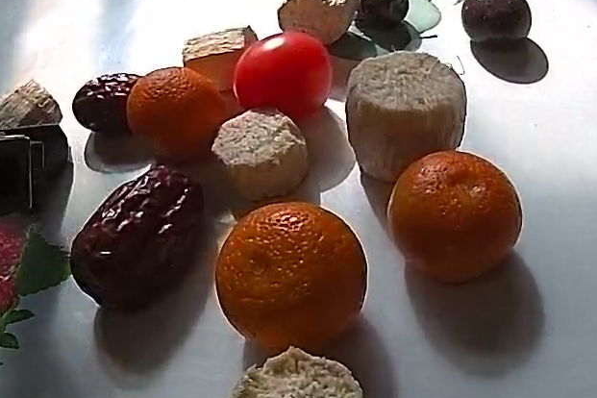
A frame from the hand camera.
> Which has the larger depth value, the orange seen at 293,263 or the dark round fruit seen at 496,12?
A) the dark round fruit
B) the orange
A)
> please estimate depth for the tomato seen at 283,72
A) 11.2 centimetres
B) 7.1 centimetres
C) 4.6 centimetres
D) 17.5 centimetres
D)
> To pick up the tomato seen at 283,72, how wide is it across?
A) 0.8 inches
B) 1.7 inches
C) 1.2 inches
C)
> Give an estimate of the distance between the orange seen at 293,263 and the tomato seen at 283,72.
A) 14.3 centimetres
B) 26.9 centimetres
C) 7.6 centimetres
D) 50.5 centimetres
C)
